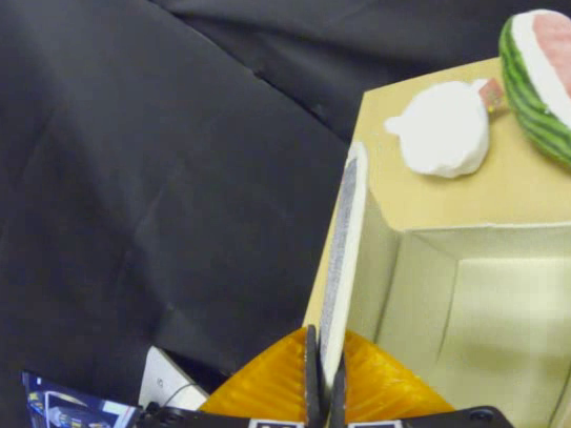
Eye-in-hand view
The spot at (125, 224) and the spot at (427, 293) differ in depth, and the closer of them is the spot at (427, 293).
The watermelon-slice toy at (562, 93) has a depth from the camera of 274 millimeters.
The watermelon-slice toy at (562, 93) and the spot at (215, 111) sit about 805 millimeters from each other.
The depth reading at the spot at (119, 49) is 689 millimeters.
